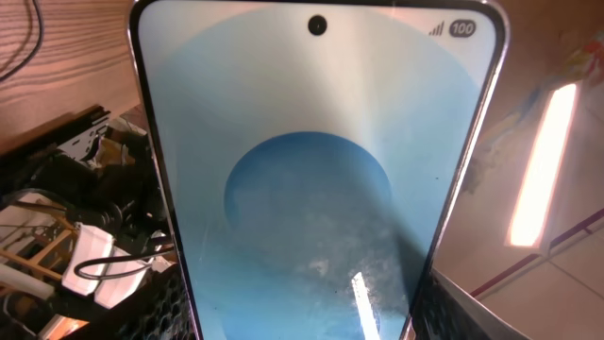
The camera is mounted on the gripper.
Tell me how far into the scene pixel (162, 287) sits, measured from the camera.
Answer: 73 millimetres
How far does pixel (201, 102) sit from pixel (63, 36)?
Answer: 415 millimetres
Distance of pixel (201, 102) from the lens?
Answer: 66 millimetres
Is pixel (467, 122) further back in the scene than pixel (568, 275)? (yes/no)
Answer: No
